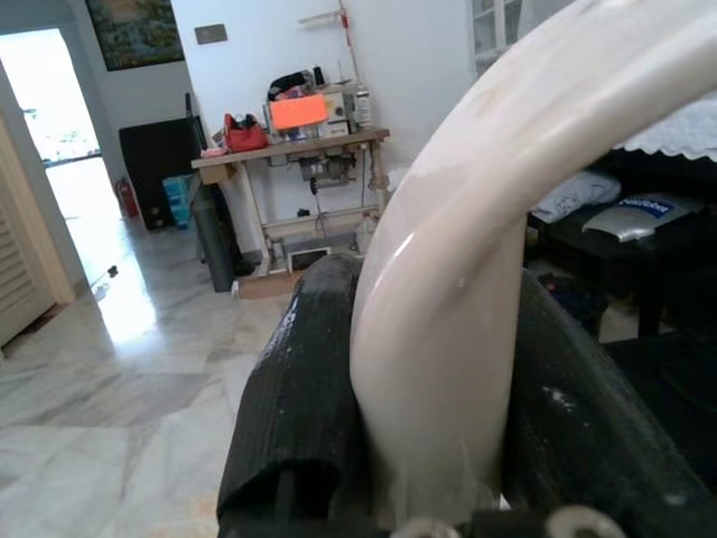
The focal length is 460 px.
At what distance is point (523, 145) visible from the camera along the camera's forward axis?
0.069 meters

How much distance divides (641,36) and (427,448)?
0.060 metres

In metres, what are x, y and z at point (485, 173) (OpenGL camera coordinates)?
(0.020, 0.015, -0.074)

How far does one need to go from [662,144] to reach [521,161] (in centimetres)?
122.1

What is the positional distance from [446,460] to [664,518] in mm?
34

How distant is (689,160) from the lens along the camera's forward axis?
100.4 centimetres

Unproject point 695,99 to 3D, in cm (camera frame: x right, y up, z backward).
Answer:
(4.6, 2.2, -6.2)

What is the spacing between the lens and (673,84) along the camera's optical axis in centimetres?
5.8

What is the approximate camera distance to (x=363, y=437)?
6.2 cm

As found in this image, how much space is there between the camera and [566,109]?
64 millimetres

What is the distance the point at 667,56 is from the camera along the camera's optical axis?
0.056 meters

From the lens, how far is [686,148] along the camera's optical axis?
99.3cm

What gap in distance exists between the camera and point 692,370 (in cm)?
90.8

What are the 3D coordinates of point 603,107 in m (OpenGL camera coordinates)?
(0.033, 0.021, -0.061)

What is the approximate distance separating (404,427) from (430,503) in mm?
13

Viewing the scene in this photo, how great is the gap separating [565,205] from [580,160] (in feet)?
4.434

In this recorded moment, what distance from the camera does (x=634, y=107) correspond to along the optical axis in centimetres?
6.1
